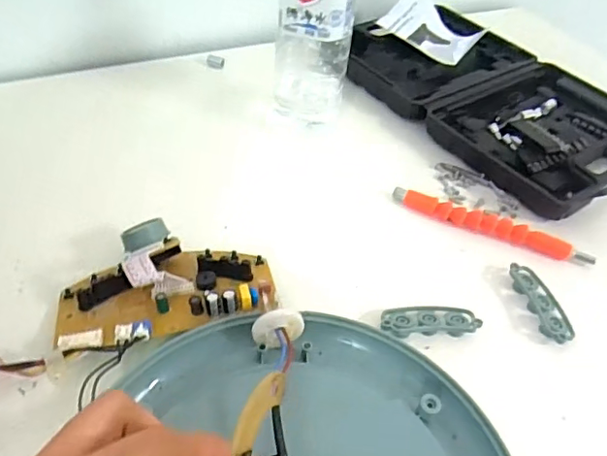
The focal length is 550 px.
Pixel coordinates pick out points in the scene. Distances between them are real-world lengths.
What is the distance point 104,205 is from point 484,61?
1.537 ft

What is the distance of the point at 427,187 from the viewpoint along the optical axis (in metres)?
0.497

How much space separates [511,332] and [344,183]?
188 mm

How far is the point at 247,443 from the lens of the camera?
0.200 m

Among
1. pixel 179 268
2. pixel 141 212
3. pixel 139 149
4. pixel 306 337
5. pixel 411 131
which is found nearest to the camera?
pixel 306 337

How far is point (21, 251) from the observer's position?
409 mm

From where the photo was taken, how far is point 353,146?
0.524 m

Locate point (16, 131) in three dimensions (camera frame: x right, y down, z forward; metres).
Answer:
(-0.258, -0.087, 0.496)

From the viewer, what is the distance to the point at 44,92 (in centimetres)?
54.8

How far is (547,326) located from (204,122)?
1.140 ft

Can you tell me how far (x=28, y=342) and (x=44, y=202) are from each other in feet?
0.436

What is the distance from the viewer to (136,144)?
1.634 ft

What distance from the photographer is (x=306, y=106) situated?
1.766 feet

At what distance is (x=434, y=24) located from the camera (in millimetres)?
665

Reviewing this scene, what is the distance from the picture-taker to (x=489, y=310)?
1.346 feet

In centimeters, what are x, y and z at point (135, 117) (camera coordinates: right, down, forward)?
(-16.0, -10.5, 52.5)

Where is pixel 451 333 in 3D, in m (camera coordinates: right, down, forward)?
(0.105, 0.075, 0.391)

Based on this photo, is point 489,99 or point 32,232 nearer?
point 32,232

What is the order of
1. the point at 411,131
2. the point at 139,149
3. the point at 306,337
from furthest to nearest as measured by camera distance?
the point at 411,131 > the point at 139,149 > the point at 306,337

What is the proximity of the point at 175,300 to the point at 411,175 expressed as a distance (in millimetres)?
249

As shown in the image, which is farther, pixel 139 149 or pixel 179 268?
pixel 139 149

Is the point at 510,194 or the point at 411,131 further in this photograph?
the point at 411,131

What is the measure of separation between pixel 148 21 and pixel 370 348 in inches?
20.11
